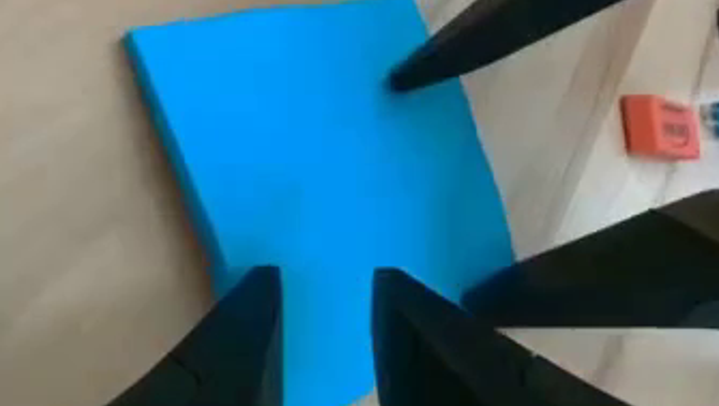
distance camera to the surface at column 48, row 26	0.090 m
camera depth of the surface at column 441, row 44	0.137 m
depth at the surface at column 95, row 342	0.090 m
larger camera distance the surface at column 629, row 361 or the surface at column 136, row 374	The surface at column 629, row 361
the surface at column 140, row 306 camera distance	0.095 m
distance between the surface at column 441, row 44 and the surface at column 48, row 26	0.075 m
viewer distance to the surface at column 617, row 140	0.211 m
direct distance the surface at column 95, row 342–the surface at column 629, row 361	0.159 m
